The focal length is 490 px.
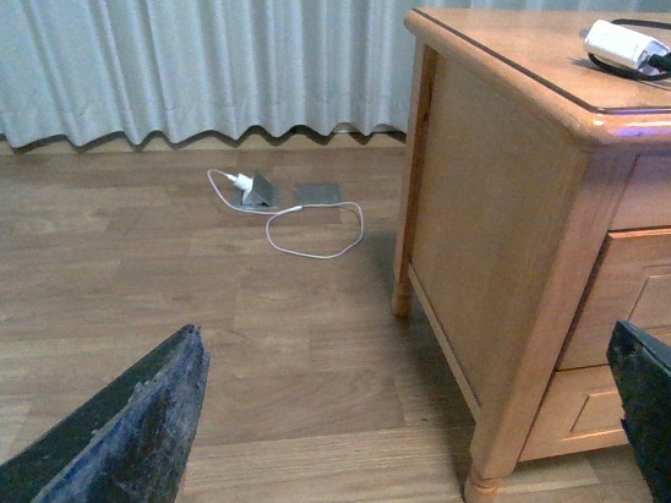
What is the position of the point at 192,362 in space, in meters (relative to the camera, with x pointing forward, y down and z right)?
(0.096, 0.022, -0.028)

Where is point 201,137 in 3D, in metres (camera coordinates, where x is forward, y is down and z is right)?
(1.623, -0.376, -0.441)

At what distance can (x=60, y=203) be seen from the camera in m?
1.28

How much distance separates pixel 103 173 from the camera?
1.44 m

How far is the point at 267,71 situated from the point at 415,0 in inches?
19.13

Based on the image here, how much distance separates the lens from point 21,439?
0.70m

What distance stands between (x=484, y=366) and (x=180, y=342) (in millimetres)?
506

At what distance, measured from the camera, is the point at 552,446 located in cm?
53.5

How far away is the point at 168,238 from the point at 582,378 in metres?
0.94

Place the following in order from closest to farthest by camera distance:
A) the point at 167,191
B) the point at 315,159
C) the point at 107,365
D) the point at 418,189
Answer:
the point at 418,189
the point at 107,365
the point at 167,191
the point at 315,159

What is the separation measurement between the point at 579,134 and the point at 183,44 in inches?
53.51

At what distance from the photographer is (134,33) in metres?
1.37

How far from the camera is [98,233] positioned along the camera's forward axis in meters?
1.16

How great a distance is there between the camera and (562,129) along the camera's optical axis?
1.015 feet

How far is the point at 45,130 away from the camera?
1.53 m

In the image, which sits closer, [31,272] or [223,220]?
[31,272]

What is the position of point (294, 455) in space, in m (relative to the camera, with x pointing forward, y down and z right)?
(0.682, 0.284, -0.057)

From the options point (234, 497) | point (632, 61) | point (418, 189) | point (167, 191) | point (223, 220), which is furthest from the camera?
point (167, 191)

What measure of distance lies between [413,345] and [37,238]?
893 mm

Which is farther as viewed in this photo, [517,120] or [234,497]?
[234,497]

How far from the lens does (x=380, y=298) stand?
971 millimetres

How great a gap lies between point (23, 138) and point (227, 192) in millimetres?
716

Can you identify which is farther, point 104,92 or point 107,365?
point 104,92
